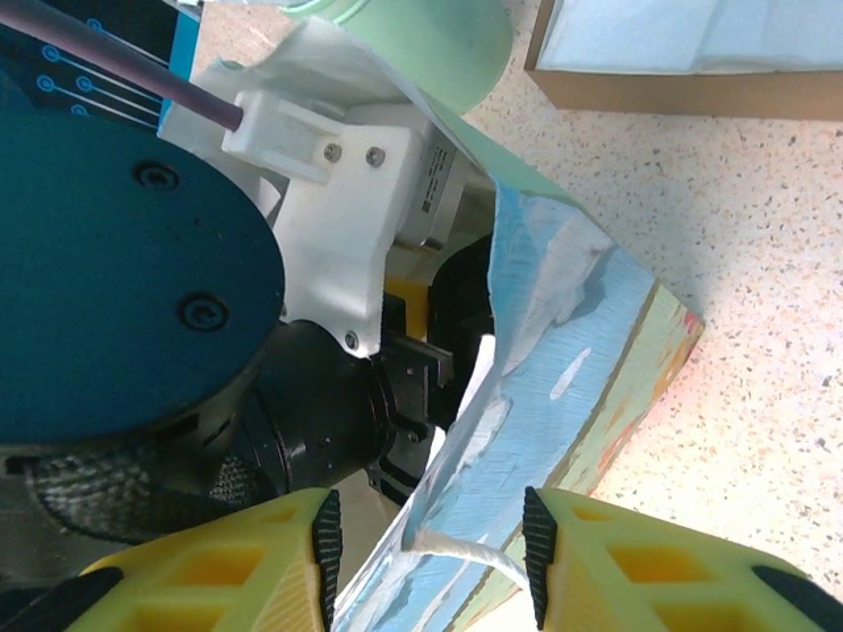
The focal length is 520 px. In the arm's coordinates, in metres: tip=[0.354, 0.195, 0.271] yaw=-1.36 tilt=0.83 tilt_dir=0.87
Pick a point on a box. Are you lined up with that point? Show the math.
Box: at (759, 95)
Going straight down, the gripper lands at: (675, 436)
Offset right in the picture ≈ 0.062 m
Offset up in the picture ≈ 0.181 m
Picture right, in the arm's axes = (cos(yaw), sin(yaw)) = (cos(-1.36), sin(-1.36)) = (0.209, -0.978)
Picture up, in the arm's axes = (-sin(yaw), cos(yaw)) = (0.978, 0.209)
Move = offset right × picture right + offset up × picture up = 0.062 × (0.209, -0.978) + 0.181 × (0.978, 0.209) = (0.190, -0.023) m
Target = tip + move = (0.354, 0.195) + (0.190, -0.023) = (0.544, 0.172) m
Distance to move = √(0.190² + (-0.023)²) = 0.191 m
Lined up (within 0.02 m)? 0.191 ≥ 0.02, so no
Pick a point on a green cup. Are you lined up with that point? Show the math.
Green cup: at (449, 46)
Going straight down, the gripper lands at: (675, 436)
Offset right in the picture ≈ -0.108 m
Offset up in the picture ≈ 0.264 m
Picture right, in the arm's axes = (cos(yaw), sin(yaw)) = (cos(-1.36), sin(-1.36)) = (0.209, -0.978)
Picture up, in the arm's axes = (-sin(yaw), cos(yaw)) = (0.978, 0.209)
Move = offset right × picture right + offset up × picture up = -0.108 × (0.209, -0.978) + 0.264 × (0.978, 0.209) = (0.236, 0.161) m
Target = tip + move = (0.354, 0.195) + (0.236, 0.161) = (0.590, 0.356) m
Distance to move = √(0.236² + 0.161²) = 0.286 m
Lined up (within 0.02 m)? 0.286 ≥ 0.02, so no
